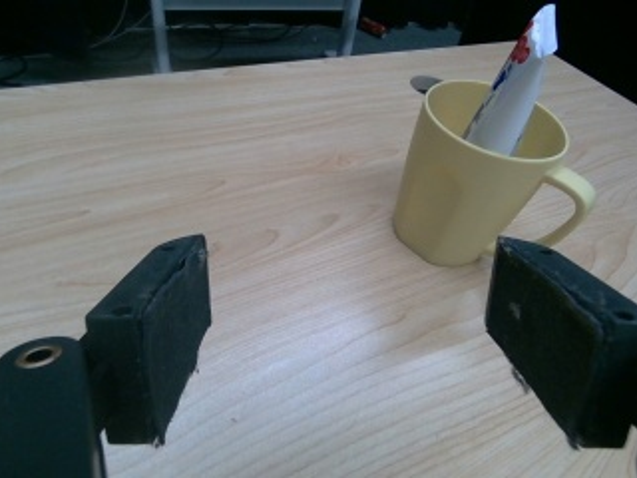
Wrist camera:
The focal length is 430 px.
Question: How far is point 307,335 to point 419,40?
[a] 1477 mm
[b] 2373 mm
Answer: b

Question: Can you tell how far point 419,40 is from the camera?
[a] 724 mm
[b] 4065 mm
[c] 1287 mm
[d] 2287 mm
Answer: d

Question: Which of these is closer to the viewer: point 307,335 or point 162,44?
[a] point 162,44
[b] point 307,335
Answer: b

